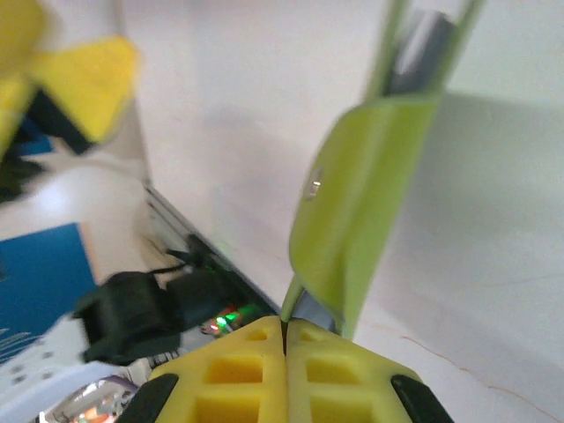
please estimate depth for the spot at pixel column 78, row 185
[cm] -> The camera is 57.3 centimetres from the spot at pixel column 78, row 185.
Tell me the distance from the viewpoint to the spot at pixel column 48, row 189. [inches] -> Approximately 21.5 inches.
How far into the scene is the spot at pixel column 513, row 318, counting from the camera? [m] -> That's 0.144 metres.
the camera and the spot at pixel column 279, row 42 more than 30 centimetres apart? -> No
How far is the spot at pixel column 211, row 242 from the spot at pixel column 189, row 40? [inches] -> That's roughly 9.0 inches.
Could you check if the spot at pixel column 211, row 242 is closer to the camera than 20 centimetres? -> No
